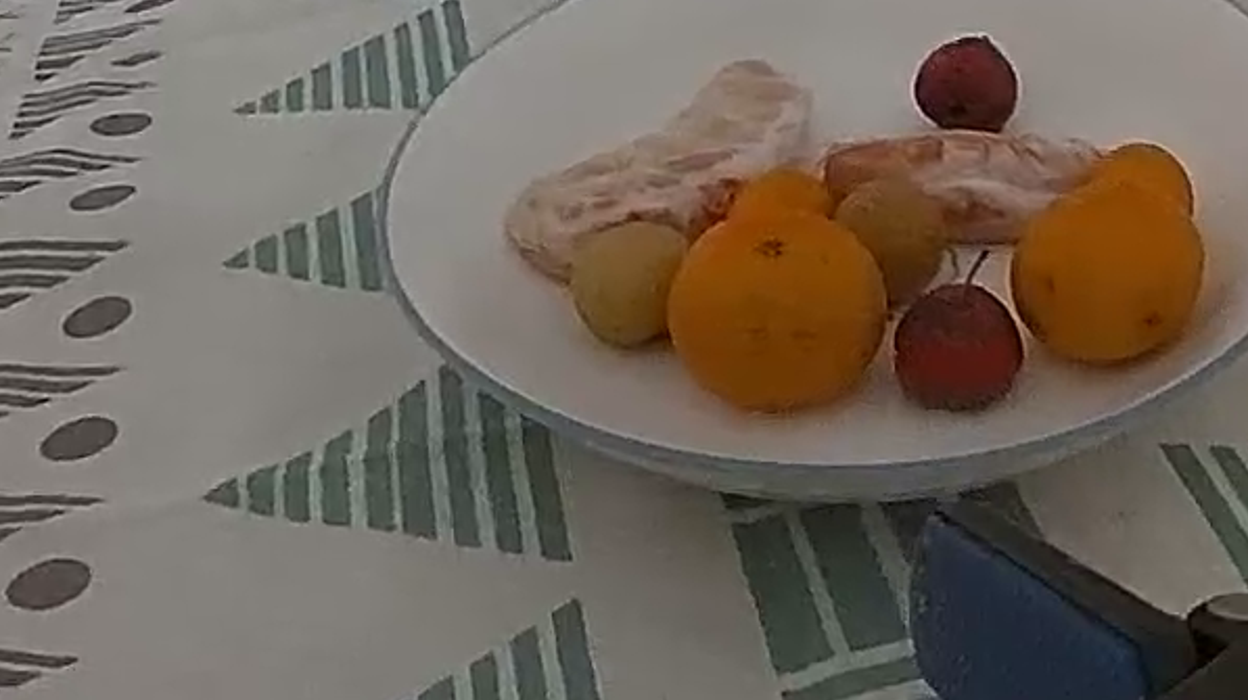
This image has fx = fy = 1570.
| the white plate at 1131,53 vs the yellow fruit at 1108,278 closest | The yellow fruit |
| est. distance the yellow fruit at 1108,278 to the white plate at 1131,53 | 0.091 m |
| depth at the small round orange fruit at 782,308 | 0.286 m |
| the small round orange fruit at 782,308 width | 0.042 m |
